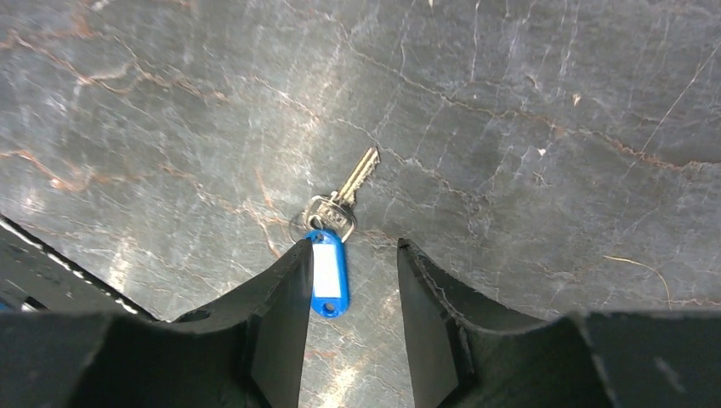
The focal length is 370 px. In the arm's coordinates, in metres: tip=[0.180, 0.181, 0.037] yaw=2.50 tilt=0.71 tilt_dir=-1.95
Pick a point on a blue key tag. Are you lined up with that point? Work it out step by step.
Blue key tag: at (332, 297)
Spot straight below the gripper: (370, 226)
Gap right in the picture ≈ -0.020 m
Gap up in the picture ≈ -0.039 m
Picture right, in the arm's axes = (cos(yaw), sin(yaw)) = (cos(2.50), sin(2.50)) = (-0.801, 0.598)
Picture up, in the arm's axes = (-sin(yaw), cos(yaw)) = (-0.598, -0.801)
Move = gap right × picture right + gap up × picture up = -0.020 × (-0.801, 0.598) + (-0.039) × (-0.598, -0.801) = (0.039, 0.019) m
Goal = tip + move = (0.180, 0.181) + (0.039, 0.019) = (0.219, 0.200) m
Distance to move = √(0.039² + 0.019²) = 0.043 m
Lined up (within 0.02 m)? 0.043 ≥ 0.02, so no
